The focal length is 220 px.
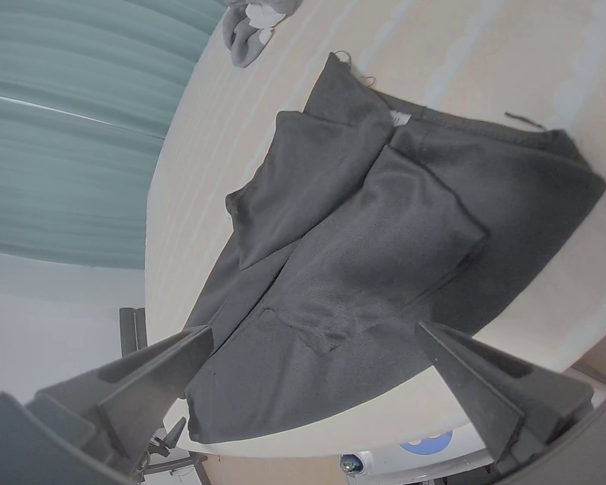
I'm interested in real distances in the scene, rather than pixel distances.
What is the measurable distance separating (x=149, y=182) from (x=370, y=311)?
2.019 meters

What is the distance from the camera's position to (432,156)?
0.110 metres

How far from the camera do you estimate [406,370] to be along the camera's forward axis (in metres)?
0.113

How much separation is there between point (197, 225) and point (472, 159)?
1.383 ft

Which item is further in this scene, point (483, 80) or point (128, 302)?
point (128, 302)

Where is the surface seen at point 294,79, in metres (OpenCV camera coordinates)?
(-0.011, -0.190, 0.222)

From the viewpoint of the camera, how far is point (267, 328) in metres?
0.208

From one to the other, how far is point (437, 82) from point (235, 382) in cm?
35.0

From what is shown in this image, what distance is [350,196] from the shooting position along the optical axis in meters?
0.153

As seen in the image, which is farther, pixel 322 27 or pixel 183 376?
pixel 322 27

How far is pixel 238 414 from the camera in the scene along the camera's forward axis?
0.784 ft

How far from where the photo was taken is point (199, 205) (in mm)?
411

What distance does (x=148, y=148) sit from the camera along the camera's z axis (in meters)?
1.375

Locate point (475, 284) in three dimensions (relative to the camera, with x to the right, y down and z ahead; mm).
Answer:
(83, 22, 92)

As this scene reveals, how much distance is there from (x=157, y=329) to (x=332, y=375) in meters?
0.793

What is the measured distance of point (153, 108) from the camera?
3.873ft

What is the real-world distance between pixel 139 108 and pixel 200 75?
871mm

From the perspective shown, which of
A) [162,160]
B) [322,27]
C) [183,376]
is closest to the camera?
[183,376]

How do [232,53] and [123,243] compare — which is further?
[123,243]

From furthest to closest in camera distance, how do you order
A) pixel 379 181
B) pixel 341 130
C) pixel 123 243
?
pixel 123 243 → pixel 341 130 → pixel 379 181

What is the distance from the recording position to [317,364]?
160 mm

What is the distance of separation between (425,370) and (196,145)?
59.4cm

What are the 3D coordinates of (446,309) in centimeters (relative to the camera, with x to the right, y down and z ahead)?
(7.3, 3.6, 10.1)
